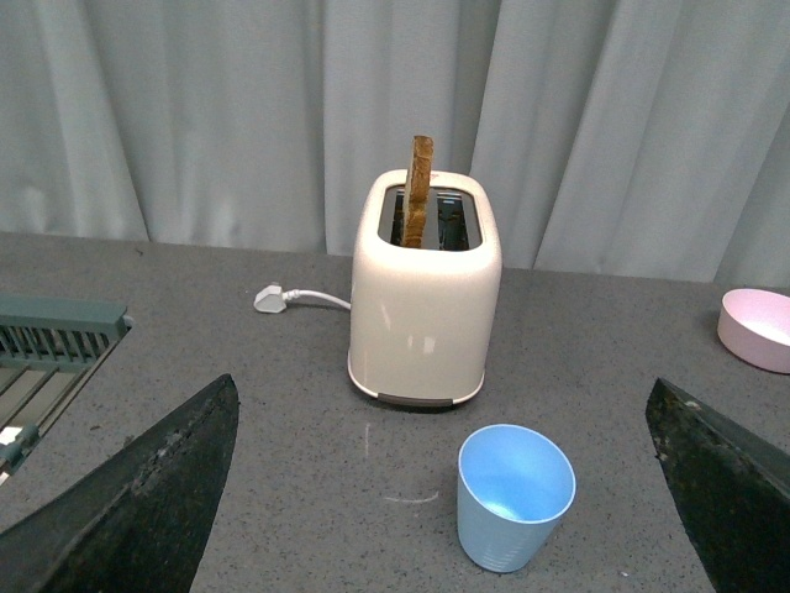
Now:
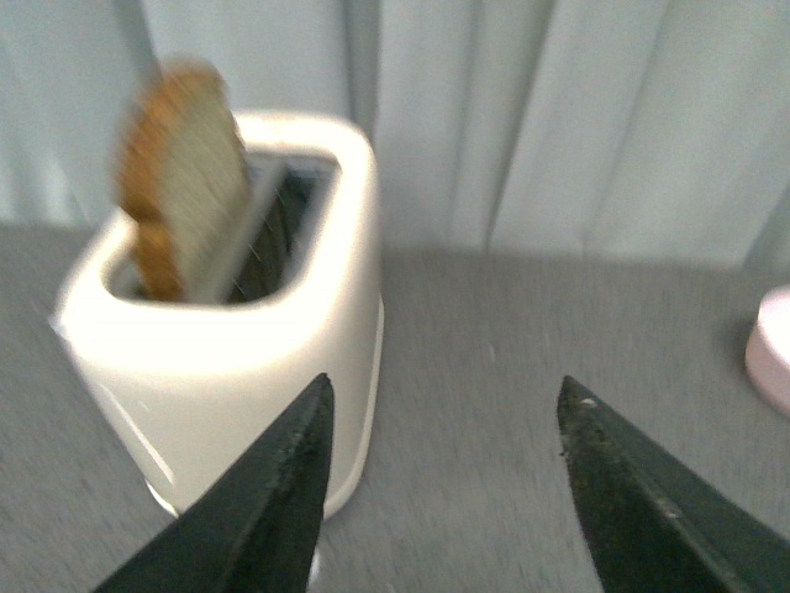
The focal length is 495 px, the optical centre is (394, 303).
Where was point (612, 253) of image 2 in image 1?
[622, 271]
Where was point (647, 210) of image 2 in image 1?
[644, 239]
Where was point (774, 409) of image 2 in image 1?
[739, 361]
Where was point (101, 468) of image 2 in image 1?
[314, 381]
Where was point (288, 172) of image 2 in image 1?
[438, 198]
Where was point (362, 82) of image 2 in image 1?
[456, 151]
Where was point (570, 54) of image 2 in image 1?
[593, 137]
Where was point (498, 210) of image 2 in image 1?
[542, 239]
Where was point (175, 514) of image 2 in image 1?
[378, 397]
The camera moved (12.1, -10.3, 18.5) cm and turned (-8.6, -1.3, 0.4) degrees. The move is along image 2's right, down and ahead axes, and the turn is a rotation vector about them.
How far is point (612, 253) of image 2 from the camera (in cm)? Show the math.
In image 1: (622, 271)
Lens distortion: small
Corrected for the turn = (622, 271) rotated by (8.6, 1.3, -0.4) degrees = (640, 193)
Parallax in y = 193 - 253 = -60 px
Pixels from centre = 193 - 303 = -110 px
Depth = (focal length × move down - pixels from centre × move ahead) / parallax = (495 × (-10.3) - (-110) × 18.5) / (-60) = (-5098.5 - (-2035)) / (-60) = -3063.5 / (-60) = 51.1 cm
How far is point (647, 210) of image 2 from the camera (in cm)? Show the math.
In image 1: (644, 239)
Lens distortion: small
Corrected for the turn = (644, 239) rotated by (8.6, 1.3, -0.4) degrees = (666, 158)
Parallax in y = 158 - 210 = -52 px
Pixels from centre = 158 - 303 = -145 px
Depth = (focal length × move down - pixels from centre × move ahead) / parallax = (495 × (-10.3) - (-145) × 18.5) / (-52) = (-5098.5 - (-2682.5)) / (-52) = -2416 / (-52) = 46.5 cm
